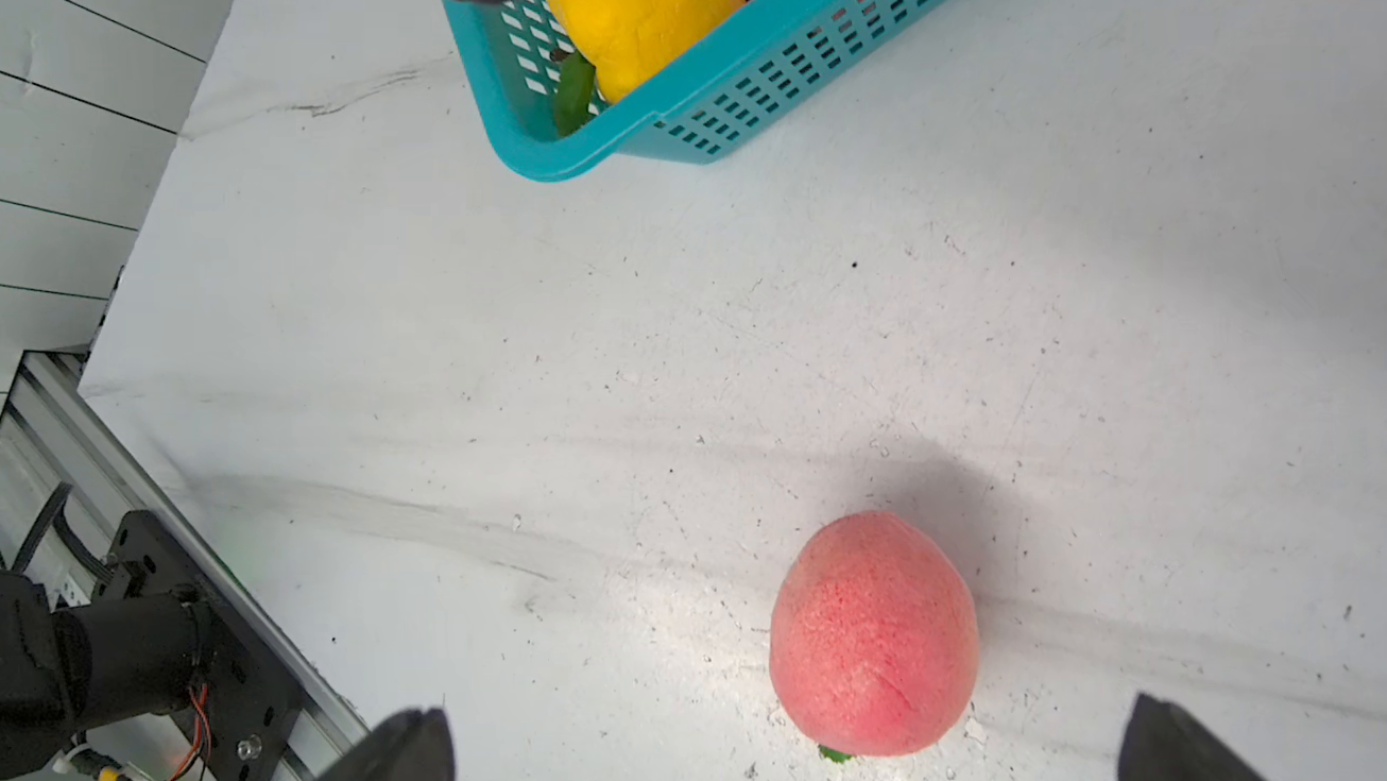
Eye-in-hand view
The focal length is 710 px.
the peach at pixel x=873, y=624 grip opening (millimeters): 67
